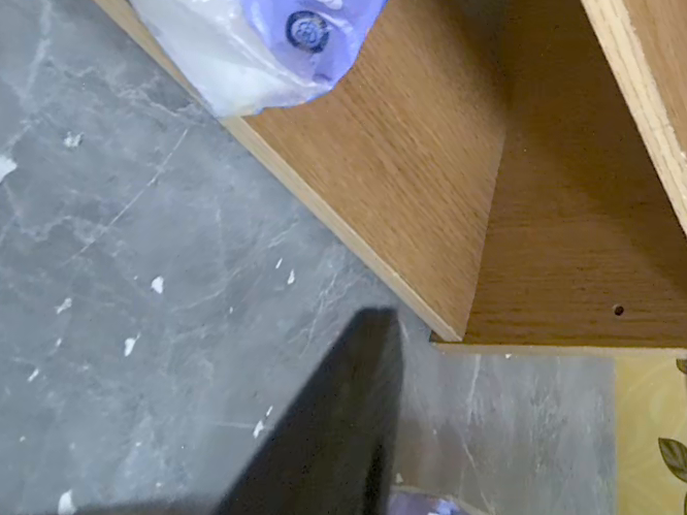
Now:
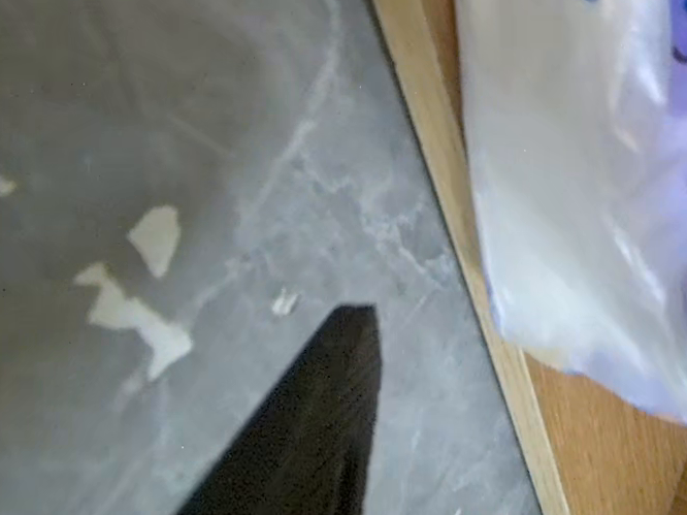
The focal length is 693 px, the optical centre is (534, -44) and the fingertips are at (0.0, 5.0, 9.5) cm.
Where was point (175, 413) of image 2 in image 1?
[21, 200]
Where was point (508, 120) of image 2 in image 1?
out of view
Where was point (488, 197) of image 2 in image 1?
[159, 36]
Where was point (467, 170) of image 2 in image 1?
[152, 32]
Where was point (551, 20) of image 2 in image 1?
out of view
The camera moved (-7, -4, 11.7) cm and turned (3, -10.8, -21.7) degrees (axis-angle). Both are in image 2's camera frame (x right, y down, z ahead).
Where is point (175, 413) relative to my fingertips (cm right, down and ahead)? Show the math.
In image 1: (21, 200)
Lens distortion: small
Without the rotation = (21, 200) rotated by (-3, 10.8, 21.7) degrees = (142, 45)
Shift in y = 45 − 413 = -368 px
Pixels from centre = 45 − (-44) = 89 px
Depth = (focal length × move down − pixels from centre × move ahead) ÷ shift = (693 × (-4) − 89 × 11.7) ÷ (-368) = (-2772 − 1041.3) ÷ (-368) = -3813.3 ÷ (-368) = 10.4 cm
Right of the camera ≈ -5.4 cm
Down from the camera ≈ 6.4 cm
From the fingertips = (right, down, depth) − fingertips = (-5.4, 6.4, 10.4) − (0.0, 5.0, 9.5) = (-5.4, 1.4, 0.9) cm
Between the fingers? no
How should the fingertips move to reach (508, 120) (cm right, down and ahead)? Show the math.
In image 1: out of view, so can't triangulate
Depth ≈ 10.4 cm
Right of the camera ≈ -0.4 cm
Down from the camera ≈ 2.3 cm
From the fingertips = (right, down, depth) − fingertips = (-0.4, 2.3, 10.4) − (0.0, 5.0, 9.5) = (-0.4, -2.7, 0.9) cm
Between the fingers? no
